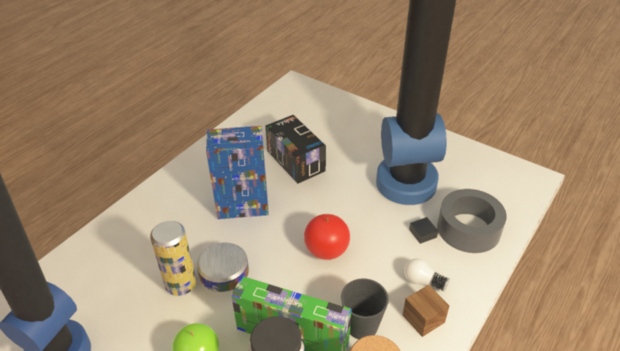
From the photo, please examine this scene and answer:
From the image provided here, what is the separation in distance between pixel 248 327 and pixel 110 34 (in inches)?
93.37

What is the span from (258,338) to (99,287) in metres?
0.353

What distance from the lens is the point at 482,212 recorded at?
3.502ft

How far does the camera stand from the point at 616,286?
68.14 inches

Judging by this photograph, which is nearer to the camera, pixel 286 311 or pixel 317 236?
pixel 286 311

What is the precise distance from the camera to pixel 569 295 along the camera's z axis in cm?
170.9

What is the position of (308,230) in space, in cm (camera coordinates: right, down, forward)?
(-0.3, 9.4, 98.1)

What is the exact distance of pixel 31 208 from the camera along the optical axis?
199.0cm

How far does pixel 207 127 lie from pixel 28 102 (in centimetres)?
81.1

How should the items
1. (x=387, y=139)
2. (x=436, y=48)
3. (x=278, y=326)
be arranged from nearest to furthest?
(x=278, y=326), (x=436, y=48), (x=387, y=139)

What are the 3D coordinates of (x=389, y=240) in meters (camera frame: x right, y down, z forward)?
(0.144, 0.118, 1.042)

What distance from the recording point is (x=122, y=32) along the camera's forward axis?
113.75 inches

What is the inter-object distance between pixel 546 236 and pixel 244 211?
1.207 m

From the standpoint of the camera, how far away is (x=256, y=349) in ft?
2.490

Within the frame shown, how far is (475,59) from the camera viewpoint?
267.4 cm

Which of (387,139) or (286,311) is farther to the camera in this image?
(387,139)

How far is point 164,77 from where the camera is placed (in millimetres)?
2588
